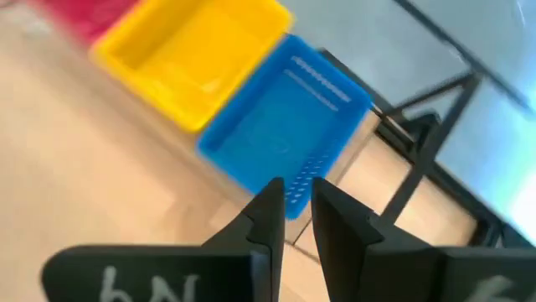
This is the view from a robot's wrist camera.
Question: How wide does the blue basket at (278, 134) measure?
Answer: 113 millimeters.

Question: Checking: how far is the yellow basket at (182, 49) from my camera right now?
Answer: 305 millimeters.

